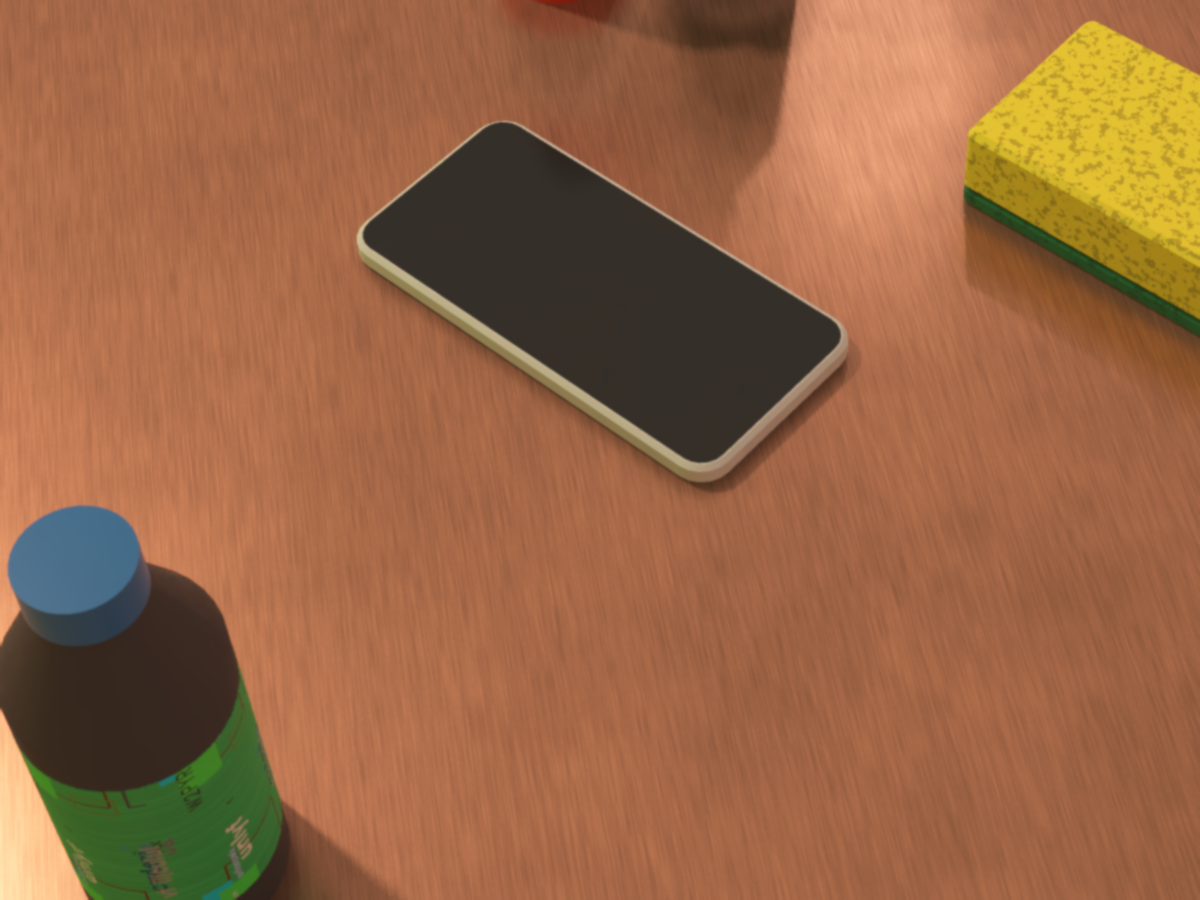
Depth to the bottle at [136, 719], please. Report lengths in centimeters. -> 59.2
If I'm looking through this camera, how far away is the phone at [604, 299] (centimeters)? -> 78.7
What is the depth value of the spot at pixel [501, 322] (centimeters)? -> 78.4
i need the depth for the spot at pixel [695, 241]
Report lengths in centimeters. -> 80.0
